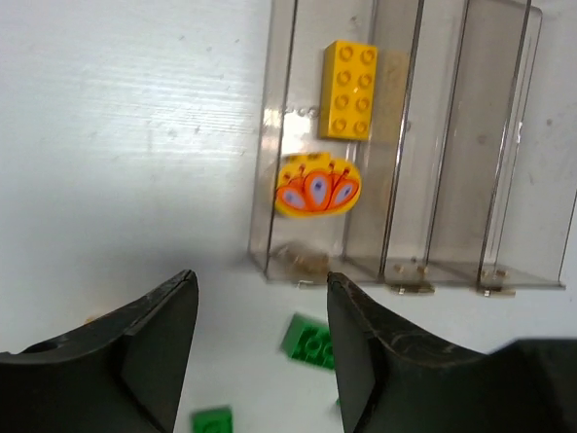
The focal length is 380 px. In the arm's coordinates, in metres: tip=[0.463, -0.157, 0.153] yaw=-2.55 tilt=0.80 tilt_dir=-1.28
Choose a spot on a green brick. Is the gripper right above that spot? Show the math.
Green brick: pixel (211, 425)
Going straight down, the gripper lands at: (215, 236)
Gap right in the image ≈ -0.007 m
Gap up in the image ≈ -0.149 m
Image right, in the arm's axes = (cos(yaw), sin(yaw)) = (cos(-2.55), sin(-2.55)) = (-0.830, -0.558)
Image up, in the arm's axes = (-sin(yaw), cos(yaw)) = (0.558, -0.830)
Move = gap right * image right + gap up * image up = -0.007 * (-0.830, -0.558) + (-0.149) * (0.558, -0.830) = (-0.077, 0.128) m
New position = tip + move = (0.463, -0.157) + (-0.077, 0.128) = (0.386, -0.029) m
Distance to move = sqrt((-0.077)^2 + 0.128^2) = 0.149 m
Lined up (within 0.02 m)? 0.149 >= 0.02, so no
